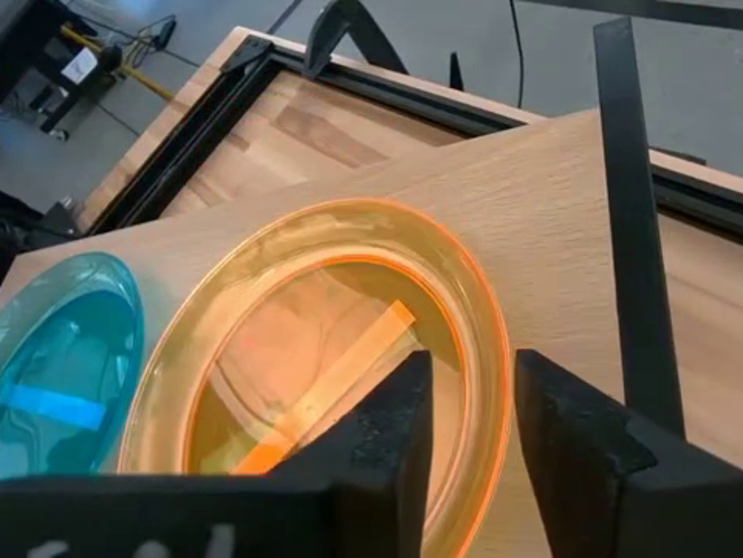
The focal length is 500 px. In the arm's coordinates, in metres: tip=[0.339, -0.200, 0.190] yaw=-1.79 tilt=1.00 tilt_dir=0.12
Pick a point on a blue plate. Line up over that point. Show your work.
Blue plate: pixel (37, 396)
Going straight down, the gripper lands at: (547, 426)
Error right in the image ≈ -0.276 m
Error up in the image ≈ 0.047 m
Image right, in the arm's axes = (cos(yaw), sin(yaw)) = (cos(-1.79), sin(-1.79)) = (-0.217, -0.976)
Image up, in the arm's axes = (-sin(yaw), cos(yaw)) = (0.976, -0.217)
Move = error right × image right + error up × image up = -0.276 × (-0.217, -0.976) + 0.047 × (0.976, -0.217) = (0.106, 0.259) m
New position = tip + move = (0.339, -0.200) + (0.106, 0.259) = (0.445, 0.059) m
Distance to move = √(0.106² + 0.259²) = 0.280 m
Lined up before the move (within 0.02 m)? 0.280 ≥ 0.02, so no
